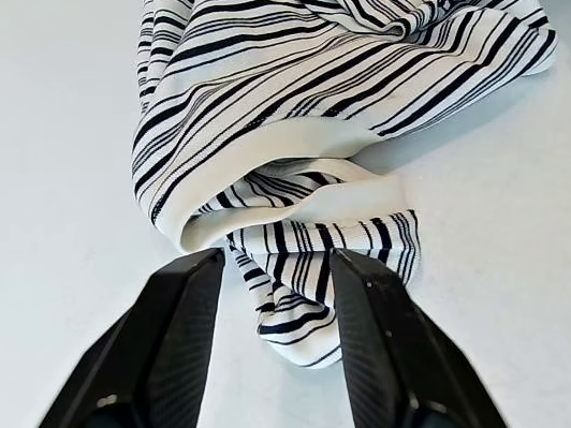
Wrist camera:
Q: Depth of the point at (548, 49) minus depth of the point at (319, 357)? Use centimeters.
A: 4
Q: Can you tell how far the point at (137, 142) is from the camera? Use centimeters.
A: 15
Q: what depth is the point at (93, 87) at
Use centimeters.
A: 21
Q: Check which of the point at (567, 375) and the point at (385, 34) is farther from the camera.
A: point at (385, 34)
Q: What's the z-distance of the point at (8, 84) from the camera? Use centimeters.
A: 22
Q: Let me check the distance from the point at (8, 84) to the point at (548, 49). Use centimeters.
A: 31
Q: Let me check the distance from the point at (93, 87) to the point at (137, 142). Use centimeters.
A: 9
